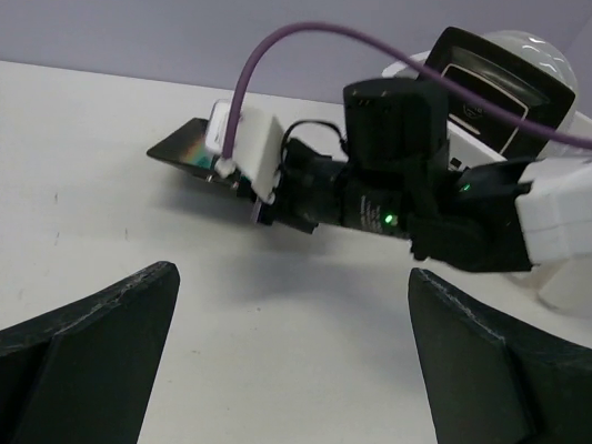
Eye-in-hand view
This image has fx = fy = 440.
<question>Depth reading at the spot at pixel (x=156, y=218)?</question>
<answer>484 mm, roughly.</answer>
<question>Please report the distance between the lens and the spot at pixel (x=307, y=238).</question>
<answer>It's roughly 527 mm from the lens.</answer>
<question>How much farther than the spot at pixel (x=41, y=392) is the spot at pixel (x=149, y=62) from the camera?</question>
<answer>Close to 580 mm.</answer>
